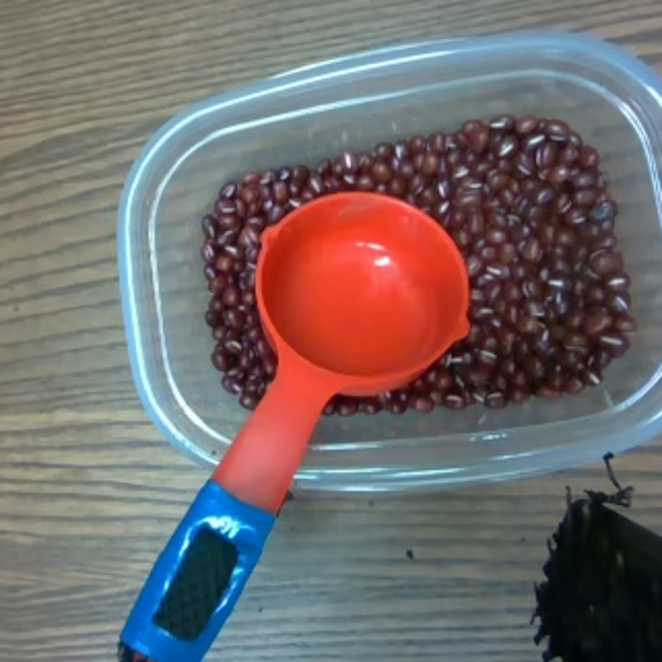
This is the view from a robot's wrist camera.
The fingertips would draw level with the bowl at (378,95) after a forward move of 12.8 cm.
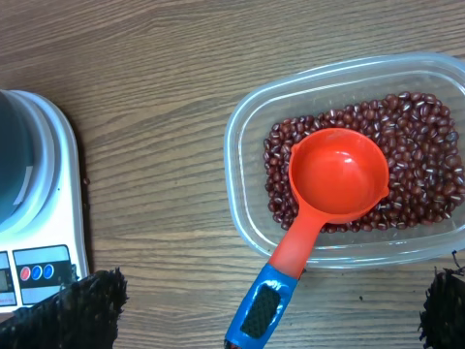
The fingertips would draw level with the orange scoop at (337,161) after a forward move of 13.0 cm.
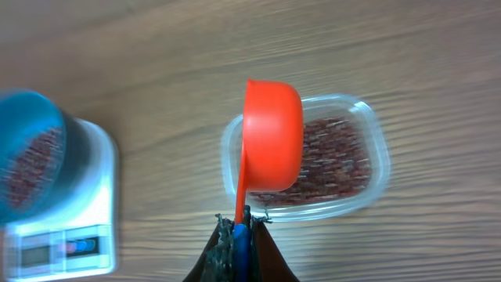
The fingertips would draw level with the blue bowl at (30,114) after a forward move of 26.0 cm.
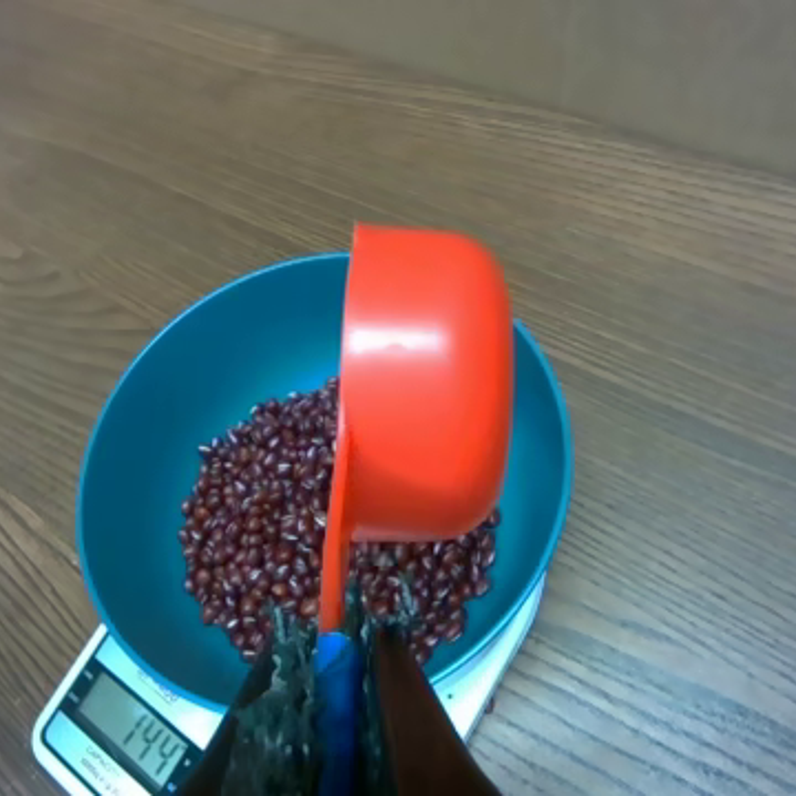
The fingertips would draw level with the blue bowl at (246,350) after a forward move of 20.9 cm.
